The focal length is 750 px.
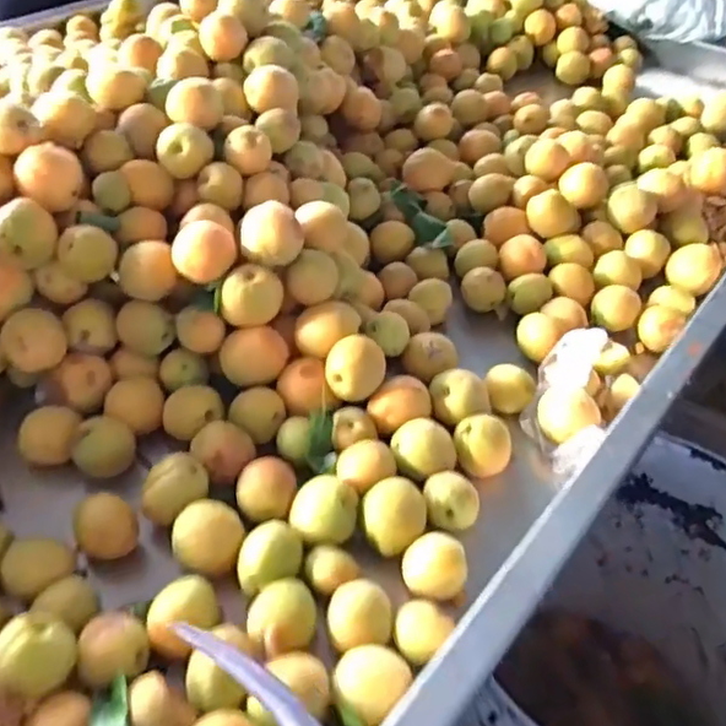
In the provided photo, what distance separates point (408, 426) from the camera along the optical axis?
56.5 centimetres

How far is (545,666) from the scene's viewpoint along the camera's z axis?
812 mm

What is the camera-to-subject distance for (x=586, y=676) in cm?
79.6

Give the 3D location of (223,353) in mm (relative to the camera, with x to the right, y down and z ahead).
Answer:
(-109, -8, 597)

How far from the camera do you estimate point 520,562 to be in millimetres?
463

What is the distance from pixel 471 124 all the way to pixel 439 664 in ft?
2.314

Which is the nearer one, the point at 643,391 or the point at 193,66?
the point at 643,391

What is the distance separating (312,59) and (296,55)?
67mm

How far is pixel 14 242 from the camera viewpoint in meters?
0.554

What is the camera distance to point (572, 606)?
2.747 ft

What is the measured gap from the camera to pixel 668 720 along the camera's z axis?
730 mm

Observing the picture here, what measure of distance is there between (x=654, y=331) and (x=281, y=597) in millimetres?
405

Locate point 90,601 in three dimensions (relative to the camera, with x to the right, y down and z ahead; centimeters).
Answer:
(-16.7, 14.6, 47.8)

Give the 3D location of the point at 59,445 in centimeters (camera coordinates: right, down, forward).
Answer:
(-22.1, 6.0, 56.0)

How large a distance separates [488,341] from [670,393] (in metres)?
0.219

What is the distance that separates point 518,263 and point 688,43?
61.8 cm

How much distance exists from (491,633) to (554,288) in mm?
370

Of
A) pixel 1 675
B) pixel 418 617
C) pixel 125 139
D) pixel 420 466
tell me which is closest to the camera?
pixel 1 675

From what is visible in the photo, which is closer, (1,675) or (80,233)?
(1,675)

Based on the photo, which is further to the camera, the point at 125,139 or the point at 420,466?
the point at 125,139

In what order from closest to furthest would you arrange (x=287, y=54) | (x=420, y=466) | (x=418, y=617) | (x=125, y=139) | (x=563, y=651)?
(x=418, y=617), (x=420, y=466), (x=125, y=139), (x=287, y=54), (x=563, y=651)

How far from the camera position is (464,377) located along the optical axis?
23.31 inches

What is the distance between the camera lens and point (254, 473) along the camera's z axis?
53.3 centimetres
